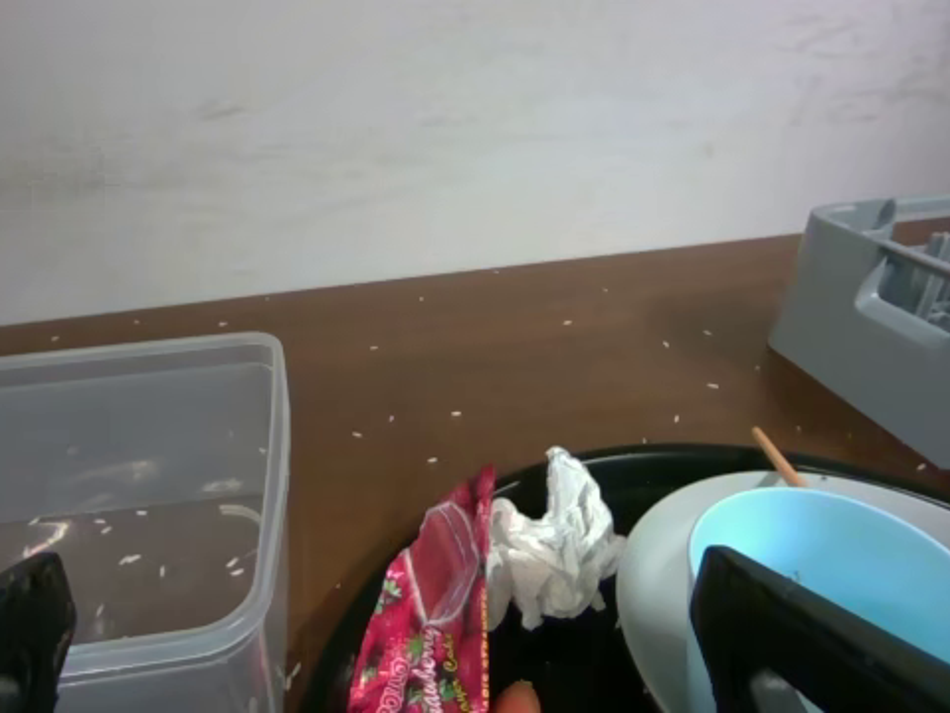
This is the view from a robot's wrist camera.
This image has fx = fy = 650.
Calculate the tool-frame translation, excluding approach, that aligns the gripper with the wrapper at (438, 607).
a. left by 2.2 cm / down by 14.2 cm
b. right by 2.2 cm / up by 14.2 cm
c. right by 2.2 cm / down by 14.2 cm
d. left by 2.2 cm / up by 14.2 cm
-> c
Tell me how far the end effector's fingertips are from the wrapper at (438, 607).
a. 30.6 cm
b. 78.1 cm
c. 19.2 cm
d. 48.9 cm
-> c
